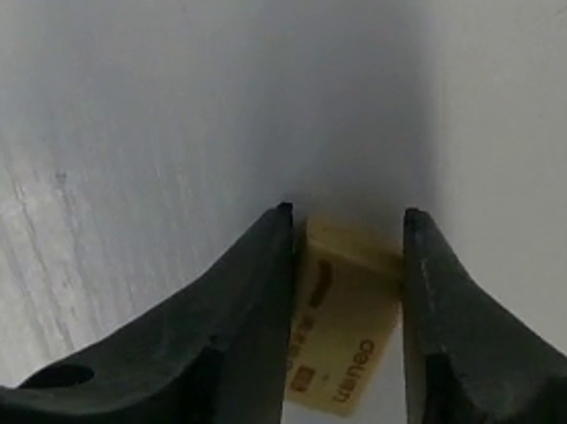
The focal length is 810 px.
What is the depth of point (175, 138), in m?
0.141
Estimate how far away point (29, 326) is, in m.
0.150
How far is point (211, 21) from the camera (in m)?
0.134
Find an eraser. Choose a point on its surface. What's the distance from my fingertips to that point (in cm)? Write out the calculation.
Where the fingertips would meet: pixel (346, 228), depth ≈ 14.9 cm
Eraser: pixel (342, 326), depth ≈ 14.3 cm
Forward = object depth - fingertip depth = 14.3 - 14.9 = -0.6 cm
Right of the fingertips ≈ 0.0 cm
Down from the fingertips ≈ 1.7 cm
Total distance = sqrt(forward^2 + right^2 + down^2) = sqrt((-0.6)^2 + 0.0^2 + 1.7^2) = 1.8 cm
